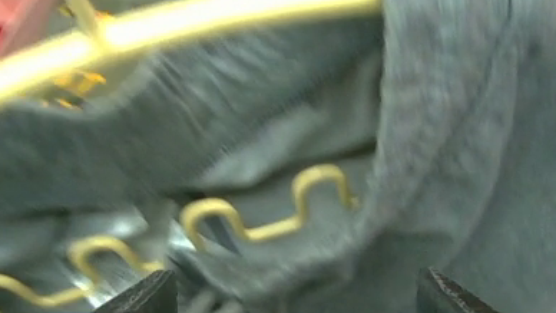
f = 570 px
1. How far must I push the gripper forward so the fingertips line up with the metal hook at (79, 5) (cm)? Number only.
4.7
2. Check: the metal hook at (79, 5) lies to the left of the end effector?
Yes.
